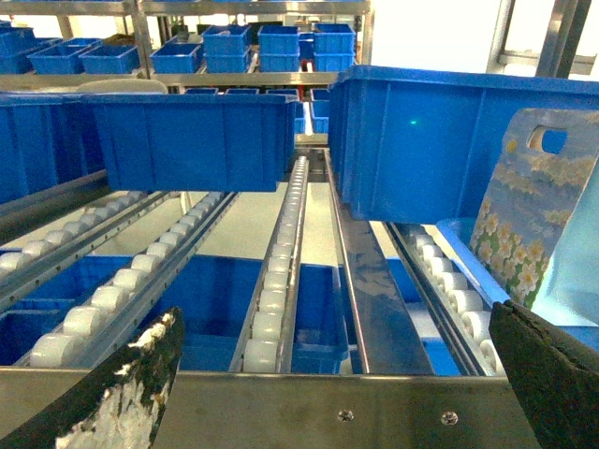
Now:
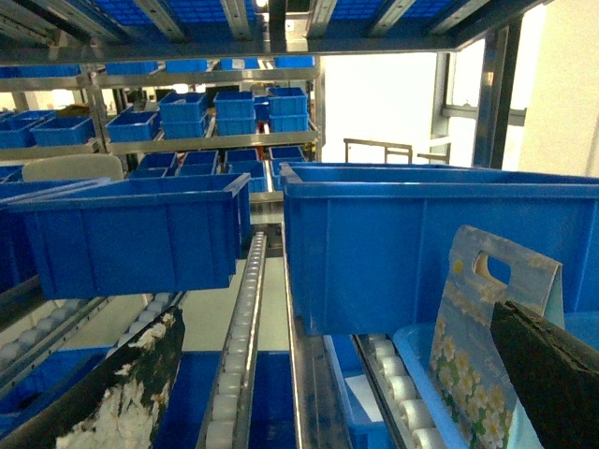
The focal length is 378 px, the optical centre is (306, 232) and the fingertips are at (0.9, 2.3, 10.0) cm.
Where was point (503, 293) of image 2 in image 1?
[555, 158]
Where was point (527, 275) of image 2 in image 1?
[584, 132]
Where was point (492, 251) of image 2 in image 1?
[550, 123]
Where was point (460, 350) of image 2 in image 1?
[504, 221]
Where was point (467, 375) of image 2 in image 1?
[508, 241]
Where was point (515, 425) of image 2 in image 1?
[551, 267]
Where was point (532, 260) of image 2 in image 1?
[591, 118]
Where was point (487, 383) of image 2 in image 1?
[527, 241]
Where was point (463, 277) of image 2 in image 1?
[516, 154]
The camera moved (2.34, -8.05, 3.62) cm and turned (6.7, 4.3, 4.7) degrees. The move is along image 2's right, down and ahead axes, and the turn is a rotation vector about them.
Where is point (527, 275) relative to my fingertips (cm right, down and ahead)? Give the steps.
Same point in image 1: (584, 132)
Lens distortion: small
Corrected for the turn = (584, 132) rotated by (-6.7, -4.3, -4.7) degrees = (530, 162)
Shift in y = 162 − 275 = -113 px
Pixels from centre = 162 − 232 = -70 px
Depth = (focal length × move down − pixels from centre × move ahead) / shift = (378 × (-8.05) − (-70) × 3.62) / (-113) = (-3042.9 − (-253.4)) / (-113) = -2789.5 / (-113) = 24.7 cm
Right of the camera ≈ 14.6 cm
Down from the camera ≈ 2.8 cm
From the fingertips = (right, down, depth) − fingertips = (14.6, 2.8, 24.7) − (0.9, 2.3, 10.0) = (13.7, 0.5, 14.7) cm
Would closing now pinch that exact spot? no
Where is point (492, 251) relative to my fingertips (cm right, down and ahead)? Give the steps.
Same point in image 1: (550, 123)
Lens distortion: small
Corrected for the turn = (550, 123) rotated by (-6.7, -4.3, -4.7) degrees = (498, 156)
Shift in y = 156 − 251 = -95 px
Pixels from centre = 156 − 232 = -76 px
Depth = (focal length × move down − pixels from centre × move ahead) / shift = (378 × (-8.05) − (-76) × 3.62) / (-95) = (-3042.9 − (-275.12)) / (-95) = -2767.78 / (-95) = 29.1 cm
Right of the camera = (x − centre x) × depth / focal length = (492 − 306) × 29.1 / 378 = 14.3 cm
Down from the camera = (y − centre y) × depth / focal length = (251 − 232) × 29.1 / 378 = 1.5 cm
From the fingertips = (right, down, depth) − fingertips = (14.3, 1.5, 29.1) − (0.9, 2.3, 10.0) = (13.4, -0.8, 19.1) cm
Would closing now pinch that exact spot? no
